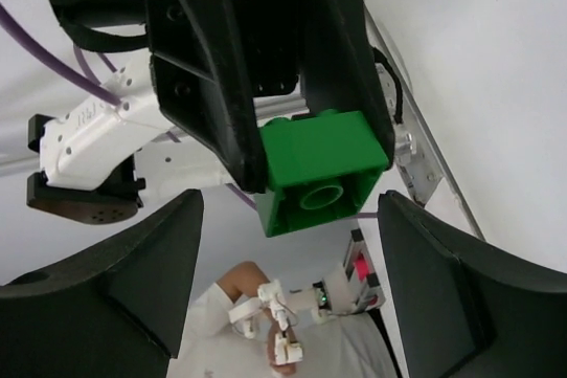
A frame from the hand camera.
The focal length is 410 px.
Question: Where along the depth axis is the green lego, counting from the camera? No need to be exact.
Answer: Close to 11 cm.

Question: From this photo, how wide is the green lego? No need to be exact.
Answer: I'd put it at 3 cm.

